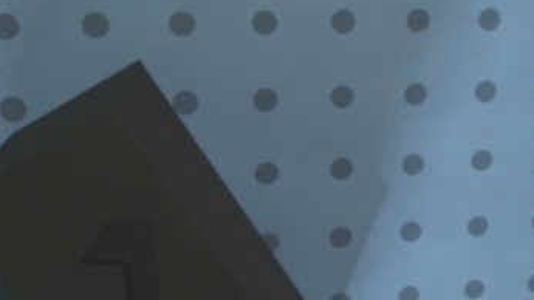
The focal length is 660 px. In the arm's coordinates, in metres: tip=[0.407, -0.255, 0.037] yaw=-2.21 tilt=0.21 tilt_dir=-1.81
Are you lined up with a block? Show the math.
Block: pixel (212, 265)
Going straight down, the gripper lands at: (302, 127)
Error right in the picture ≈ -0.030 m
Error up in the picture ≈ -0.017 m
Picture right, in the arm's axes = (cos(yaw), sin(yaw)) = (cos(-2.21), sin(-2.21)) = (-0.597, -0.803)
Picture up, in the arm's axes = (-sin(yaw), cos(yaw)) = (0.803, -0.597)
Move = error right × picture right + error up × picture up = -0.030 × (-0.597, -0.803) + (-0.017) × (0.803, -0.597) = (0.004, 0.034) m
New position = tip + move = (0.407, -0.255) + (0.004, 0.034) = (0.411, -0.221) m
Distance to move = √(0.004² + 0.034²) = 0.034 m
Lined up (within 0.02 m)? 0.034 ≥ 0.02, so no
